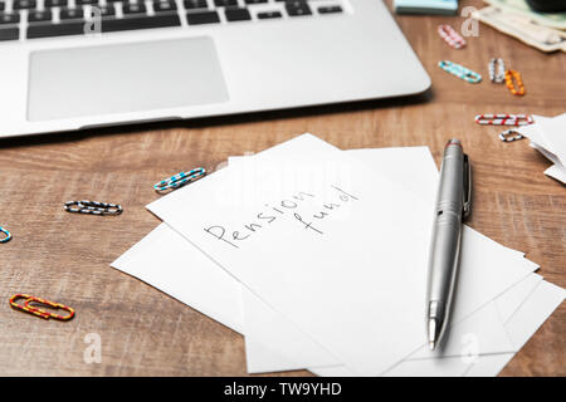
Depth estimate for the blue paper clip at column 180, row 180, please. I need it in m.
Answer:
0.459 m
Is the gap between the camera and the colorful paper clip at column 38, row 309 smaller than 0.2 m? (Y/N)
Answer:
N
